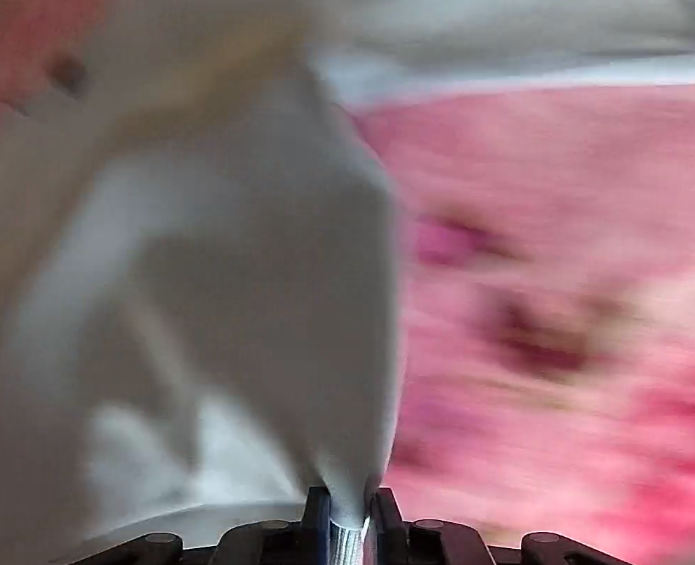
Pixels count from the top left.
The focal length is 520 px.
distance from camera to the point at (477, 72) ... 0.262 meters
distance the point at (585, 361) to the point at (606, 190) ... 0.082 meters
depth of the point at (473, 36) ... 0.266 meters
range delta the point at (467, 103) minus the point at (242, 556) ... 0.185 meters
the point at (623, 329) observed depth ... 0.215 meters
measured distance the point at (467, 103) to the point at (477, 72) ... 0.020 meters
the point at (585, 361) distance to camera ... 0.223 meters
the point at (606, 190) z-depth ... 0.225 meters
